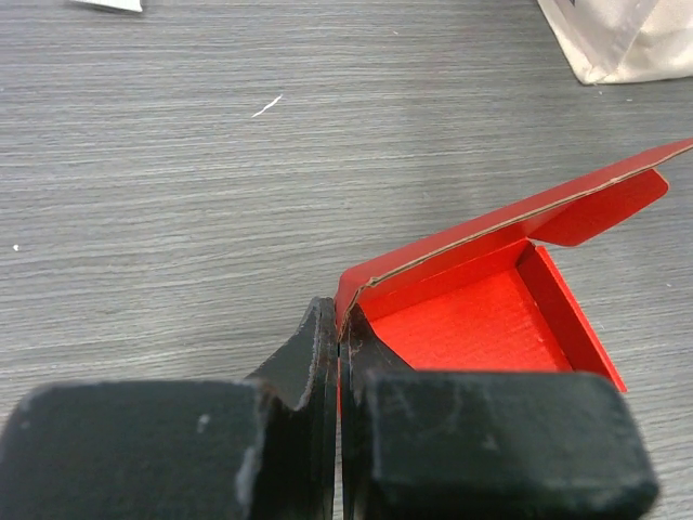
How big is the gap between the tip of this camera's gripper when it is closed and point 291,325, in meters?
0.073

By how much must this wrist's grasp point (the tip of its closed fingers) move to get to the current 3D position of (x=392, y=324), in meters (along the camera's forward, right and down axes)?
(0.071, 0.027, 0.014)

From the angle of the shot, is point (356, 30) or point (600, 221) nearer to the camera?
point (600, 221)

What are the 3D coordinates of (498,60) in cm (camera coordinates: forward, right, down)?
(30.2, 10.8, -14.5)

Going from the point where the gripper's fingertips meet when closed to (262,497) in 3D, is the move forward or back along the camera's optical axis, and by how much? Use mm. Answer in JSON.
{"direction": "back", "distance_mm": 109}

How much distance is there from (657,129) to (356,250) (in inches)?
9.31

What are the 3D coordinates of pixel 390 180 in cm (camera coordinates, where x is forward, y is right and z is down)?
(25.5, 2.6, -4.9)

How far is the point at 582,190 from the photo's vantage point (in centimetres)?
13.5

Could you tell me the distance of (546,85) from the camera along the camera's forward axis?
0.978 feet

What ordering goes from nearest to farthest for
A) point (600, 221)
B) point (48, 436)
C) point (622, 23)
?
point (48, 436)
point (600, 221)
point (622, 23)

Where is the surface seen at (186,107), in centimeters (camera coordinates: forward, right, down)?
(25.8, -9.8, -9.4)

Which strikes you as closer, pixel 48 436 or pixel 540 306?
pixel 48 436

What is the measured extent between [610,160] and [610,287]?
92mm

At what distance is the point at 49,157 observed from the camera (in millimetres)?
236

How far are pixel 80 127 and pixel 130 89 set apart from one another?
0.125ft

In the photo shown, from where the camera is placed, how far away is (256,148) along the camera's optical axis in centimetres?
25.3

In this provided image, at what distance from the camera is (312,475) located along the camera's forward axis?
6.1 cm

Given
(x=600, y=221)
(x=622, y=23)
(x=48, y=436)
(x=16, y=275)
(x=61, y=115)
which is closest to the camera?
(x=48, y=436)

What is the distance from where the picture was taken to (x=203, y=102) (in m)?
0.261

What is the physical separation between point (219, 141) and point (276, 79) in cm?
6.0

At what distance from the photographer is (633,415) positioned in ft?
0.714

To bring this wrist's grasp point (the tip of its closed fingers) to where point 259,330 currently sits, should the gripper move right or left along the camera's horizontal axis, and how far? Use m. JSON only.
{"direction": "left", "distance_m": 0.041}

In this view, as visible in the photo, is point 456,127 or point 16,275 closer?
point 16,275

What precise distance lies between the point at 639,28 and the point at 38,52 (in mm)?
375

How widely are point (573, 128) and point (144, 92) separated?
0.918 ft

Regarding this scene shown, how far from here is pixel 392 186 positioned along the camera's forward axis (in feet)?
0.831

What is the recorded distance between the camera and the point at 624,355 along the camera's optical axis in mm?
230
